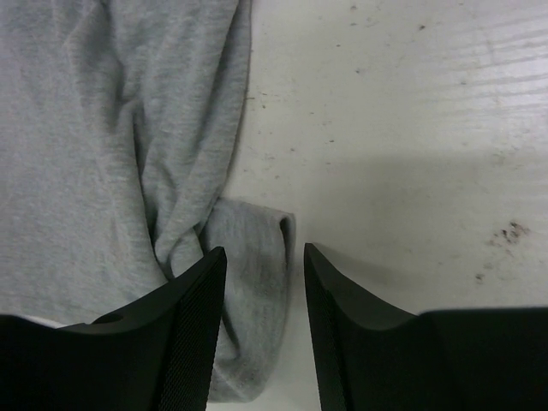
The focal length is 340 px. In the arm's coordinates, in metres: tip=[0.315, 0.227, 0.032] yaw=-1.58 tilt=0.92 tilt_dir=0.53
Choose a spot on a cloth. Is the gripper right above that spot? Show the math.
Cloth: at (122, 90)
Going straight down, the gripper lands at: (273, 248)
Error right in the picture ≈ -0.098 m
Error up in the picture ≈ 0.082 m
Picture right, in the arm's axes = (cos(yaw), sin(yaw)) = (cos(-1.58), sin(-1.58)) = (-0.009, -1.000)
Picture up, in the arm's axes = (-sin(yaw), cos(yaw)) = (1.000, -0.009)
Move = error right * picture right + error up * picture up = -0.098 * (-0.009, -1.000) + 0.082 * (1.000, -0.009) = (0.083, 0.097) m
New position = tip + move = (0.315, 0.227) + (0.083, 0.097) = (0.398, 0.324) m
Distance to move = sqrt(0.083^2 + 0.097^2) = 0.128 m
Lined up (within 0.02 m)? 0.128 >= 0.02, so no
